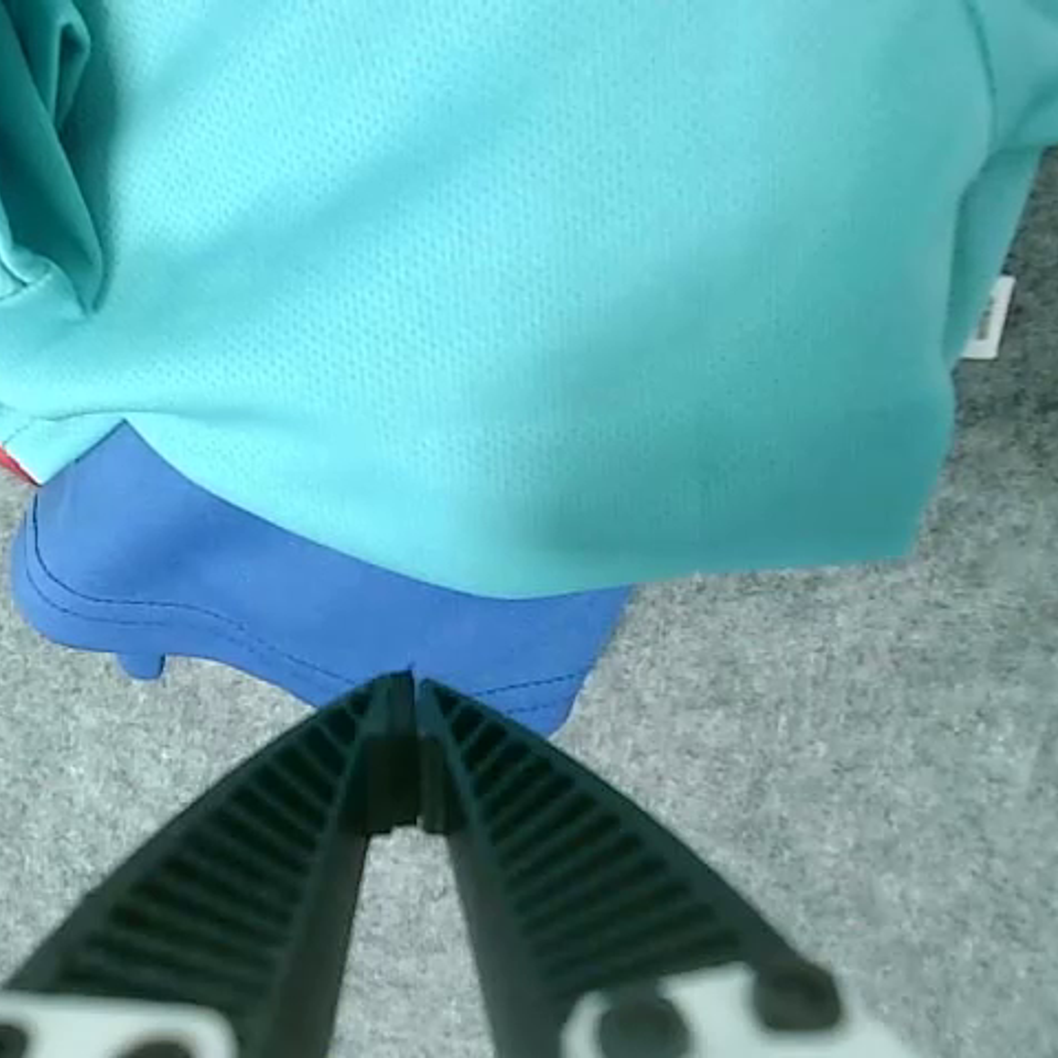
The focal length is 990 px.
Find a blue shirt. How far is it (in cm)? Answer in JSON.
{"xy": [212, 578], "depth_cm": 19.7}
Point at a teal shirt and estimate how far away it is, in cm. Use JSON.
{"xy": [499, 287], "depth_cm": 14.0}
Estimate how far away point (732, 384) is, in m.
0.142
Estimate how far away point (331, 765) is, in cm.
11.4
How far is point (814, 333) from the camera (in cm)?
13.8
